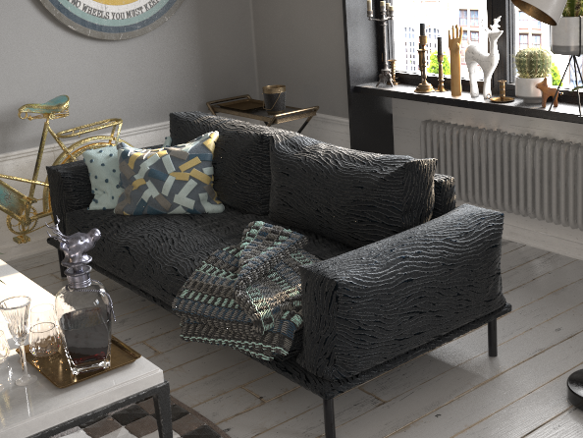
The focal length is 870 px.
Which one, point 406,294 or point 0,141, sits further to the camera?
point 0,141

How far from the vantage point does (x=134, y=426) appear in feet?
10.2

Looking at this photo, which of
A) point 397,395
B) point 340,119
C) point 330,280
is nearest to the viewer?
point 330,280

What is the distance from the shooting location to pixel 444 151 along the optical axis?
474 cm

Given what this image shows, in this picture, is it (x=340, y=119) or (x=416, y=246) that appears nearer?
(x=416, y=246)

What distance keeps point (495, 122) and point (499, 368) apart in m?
1.64

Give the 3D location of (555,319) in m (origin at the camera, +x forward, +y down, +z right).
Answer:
(3.67, 0.42, 1.11)

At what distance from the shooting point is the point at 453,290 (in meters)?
3.04

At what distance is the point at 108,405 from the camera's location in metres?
2.33

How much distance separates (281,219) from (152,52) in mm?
1893

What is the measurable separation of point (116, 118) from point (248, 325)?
7.64 feet

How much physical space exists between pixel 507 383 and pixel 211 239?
134 centimetres

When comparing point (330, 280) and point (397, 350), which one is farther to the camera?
point (397, 350)

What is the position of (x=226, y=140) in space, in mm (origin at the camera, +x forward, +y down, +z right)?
(4081, -368, -307)

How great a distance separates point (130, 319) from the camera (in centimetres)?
400

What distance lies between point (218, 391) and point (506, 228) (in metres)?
2.02

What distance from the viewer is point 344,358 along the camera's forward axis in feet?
9.32

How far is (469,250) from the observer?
3082 mm

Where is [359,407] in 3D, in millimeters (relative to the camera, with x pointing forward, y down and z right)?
(3131, 659, 242)

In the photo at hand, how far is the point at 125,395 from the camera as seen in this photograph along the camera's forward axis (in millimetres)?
2357

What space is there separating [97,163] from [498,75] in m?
2.06

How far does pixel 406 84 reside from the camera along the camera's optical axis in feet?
15.8

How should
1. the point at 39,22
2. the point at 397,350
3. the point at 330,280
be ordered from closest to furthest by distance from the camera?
the point at 330,280
the point at 397,350
the point at 39,22
